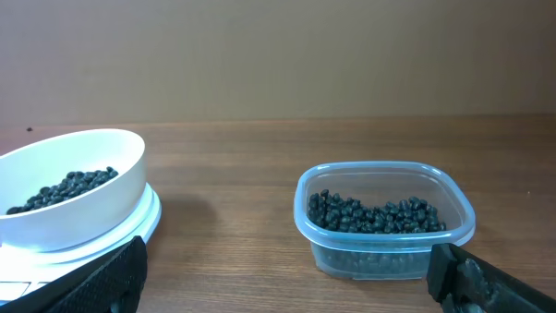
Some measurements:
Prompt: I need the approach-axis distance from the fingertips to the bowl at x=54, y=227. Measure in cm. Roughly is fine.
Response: 13 cm

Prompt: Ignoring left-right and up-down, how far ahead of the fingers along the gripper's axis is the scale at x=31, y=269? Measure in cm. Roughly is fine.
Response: 14 cm

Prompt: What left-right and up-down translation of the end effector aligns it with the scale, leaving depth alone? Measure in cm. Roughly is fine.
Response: 26 cm left, 16 cm down

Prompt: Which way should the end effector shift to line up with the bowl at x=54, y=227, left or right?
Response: left

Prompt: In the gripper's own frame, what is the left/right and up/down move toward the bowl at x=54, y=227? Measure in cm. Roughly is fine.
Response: 21 cm left, 10 cm down

